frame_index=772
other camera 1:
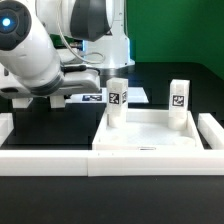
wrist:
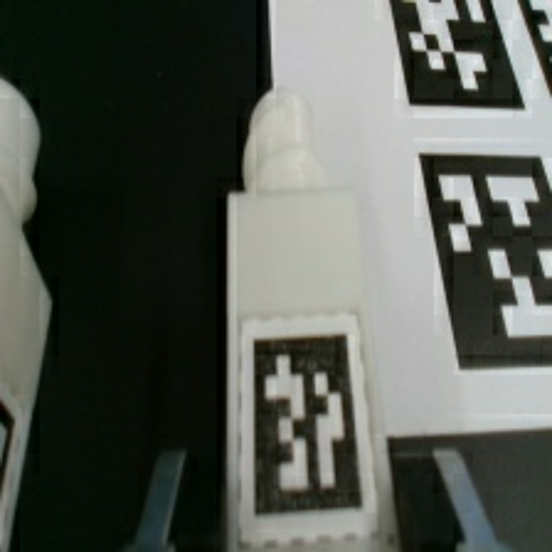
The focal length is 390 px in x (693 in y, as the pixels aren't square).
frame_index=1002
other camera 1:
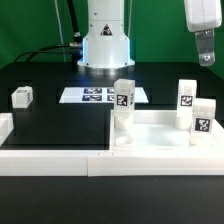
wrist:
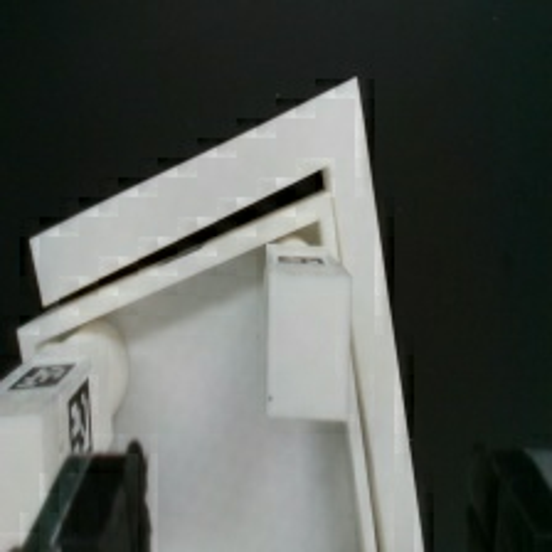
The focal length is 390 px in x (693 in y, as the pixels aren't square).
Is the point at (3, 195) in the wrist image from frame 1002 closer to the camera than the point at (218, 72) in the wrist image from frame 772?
No
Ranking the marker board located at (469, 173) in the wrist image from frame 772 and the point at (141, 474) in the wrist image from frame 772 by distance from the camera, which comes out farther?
The marker board located at (469, 173) in the wrist image from frame 772
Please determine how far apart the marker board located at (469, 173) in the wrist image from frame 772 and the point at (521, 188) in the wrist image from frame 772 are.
19 mm
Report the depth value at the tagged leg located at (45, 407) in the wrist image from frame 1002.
145 mm
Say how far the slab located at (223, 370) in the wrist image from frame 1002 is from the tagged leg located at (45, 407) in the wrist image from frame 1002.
102 mm
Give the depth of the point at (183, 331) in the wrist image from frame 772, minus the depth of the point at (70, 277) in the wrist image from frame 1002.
-87 mm
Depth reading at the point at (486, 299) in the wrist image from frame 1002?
237 mm
